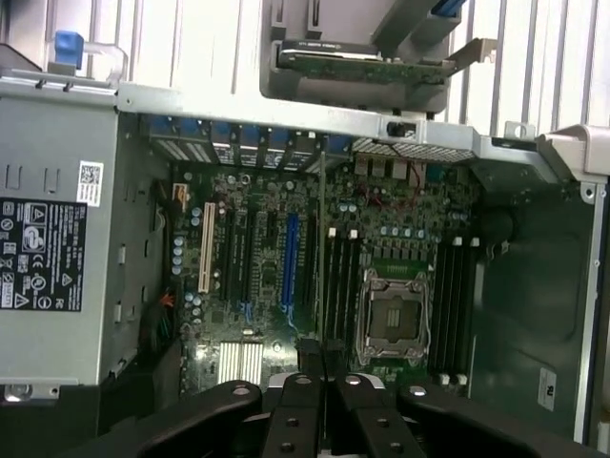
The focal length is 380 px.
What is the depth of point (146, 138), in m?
0.27
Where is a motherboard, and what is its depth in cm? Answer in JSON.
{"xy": [270, 279], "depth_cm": 38.0}
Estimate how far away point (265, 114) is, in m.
0.23
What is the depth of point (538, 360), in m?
0.31
